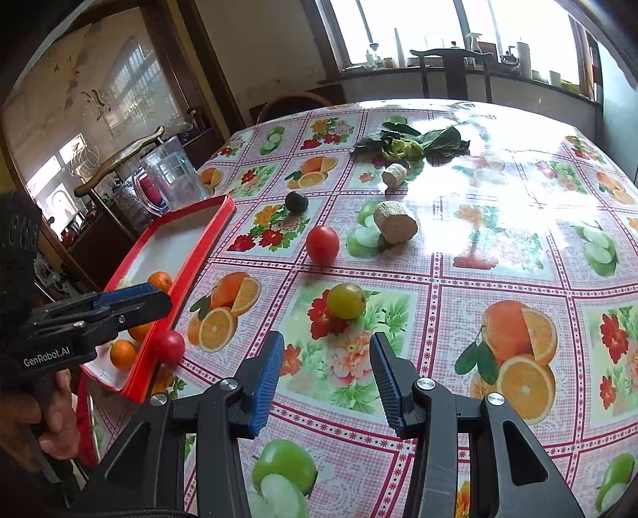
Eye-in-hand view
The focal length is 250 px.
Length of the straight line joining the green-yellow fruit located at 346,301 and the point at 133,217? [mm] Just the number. 846
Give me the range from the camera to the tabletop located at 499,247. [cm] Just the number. 17.7
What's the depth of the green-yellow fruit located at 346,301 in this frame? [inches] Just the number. 6.5
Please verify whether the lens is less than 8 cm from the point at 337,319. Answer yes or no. no
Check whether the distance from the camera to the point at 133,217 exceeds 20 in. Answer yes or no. yes
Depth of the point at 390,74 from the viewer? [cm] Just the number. 106.7
